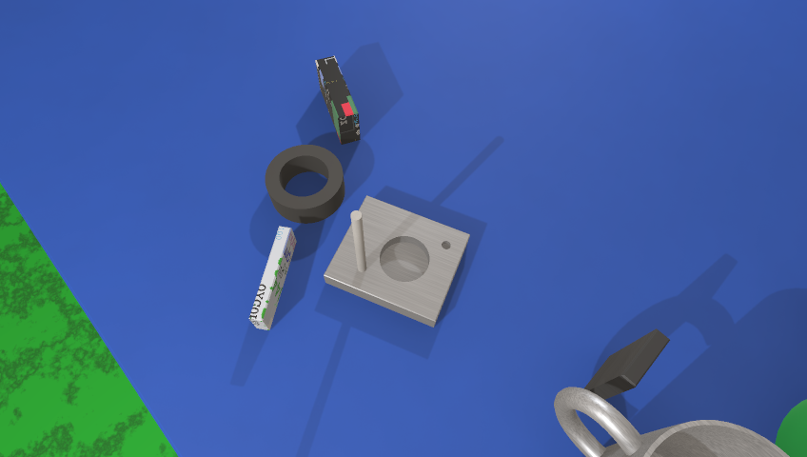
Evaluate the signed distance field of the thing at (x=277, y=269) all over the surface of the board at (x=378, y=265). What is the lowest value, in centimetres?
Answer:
2.5
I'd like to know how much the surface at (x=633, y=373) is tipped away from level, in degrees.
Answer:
1
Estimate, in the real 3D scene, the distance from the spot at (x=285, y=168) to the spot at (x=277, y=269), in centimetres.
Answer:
7.5
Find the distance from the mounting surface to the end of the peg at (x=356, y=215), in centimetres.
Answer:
6.5
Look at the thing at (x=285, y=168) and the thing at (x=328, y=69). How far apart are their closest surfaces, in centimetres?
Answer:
1.9
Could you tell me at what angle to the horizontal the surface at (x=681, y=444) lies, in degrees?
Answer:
87
